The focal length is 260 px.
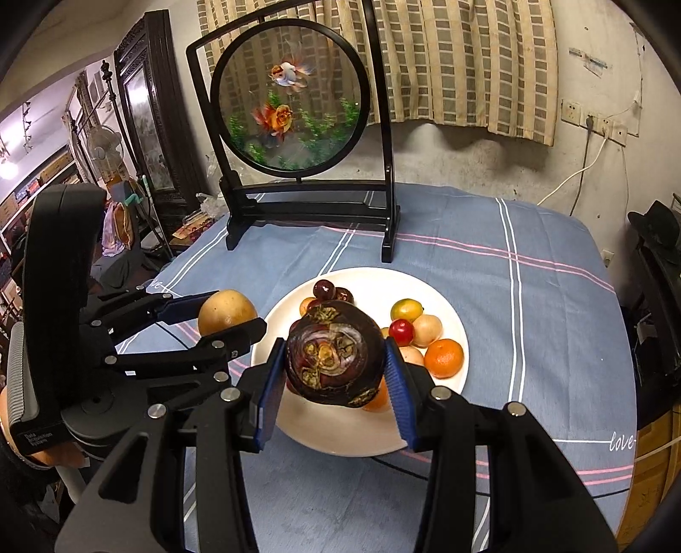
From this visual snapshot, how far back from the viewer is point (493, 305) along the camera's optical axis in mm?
314

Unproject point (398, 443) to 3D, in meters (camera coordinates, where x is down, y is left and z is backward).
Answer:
(0.155, -0.057, -0.205)

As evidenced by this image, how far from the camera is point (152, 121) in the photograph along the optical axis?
1.046 meters

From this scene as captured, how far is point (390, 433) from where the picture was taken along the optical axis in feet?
0.743

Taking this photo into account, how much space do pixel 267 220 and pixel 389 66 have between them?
0.647 metres

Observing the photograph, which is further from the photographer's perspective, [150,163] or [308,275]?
[150,163]

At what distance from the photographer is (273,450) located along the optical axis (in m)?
0.240

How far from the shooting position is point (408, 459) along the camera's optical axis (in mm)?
211

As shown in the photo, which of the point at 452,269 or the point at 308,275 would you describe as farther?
the point at 308,275

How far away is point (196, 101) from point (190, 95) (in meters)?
0.066

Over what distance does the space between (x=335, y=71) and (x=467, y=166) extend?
793 mm

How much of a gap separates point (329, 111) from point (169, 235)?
6.086ft

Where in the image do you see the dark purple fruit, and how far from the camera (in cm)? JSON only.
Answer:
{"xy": [334, 354], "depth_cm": 9.9}

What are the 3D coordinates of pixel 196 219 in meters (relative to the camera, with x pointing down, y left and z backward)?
(-0.322, 0.776, -1.268)

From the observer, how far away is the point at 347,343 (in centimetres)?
10.1

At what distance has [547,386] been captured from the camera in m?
0.214

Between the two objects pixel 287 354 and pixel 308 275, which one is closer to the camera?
pixel 287 354

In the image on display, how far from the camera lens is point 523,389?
22.4 cm
